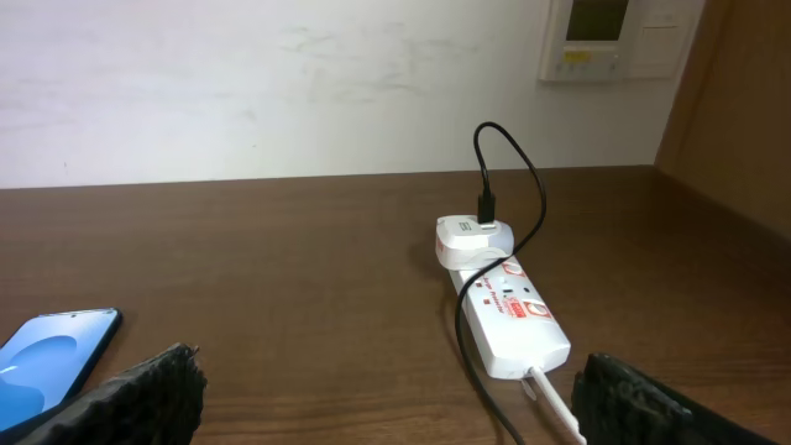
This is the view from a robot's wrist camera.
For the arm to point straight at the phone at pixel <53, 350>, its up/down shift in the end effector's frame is 14.5 cm down.
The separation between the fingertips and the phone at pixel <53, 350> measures 33.9 cm.
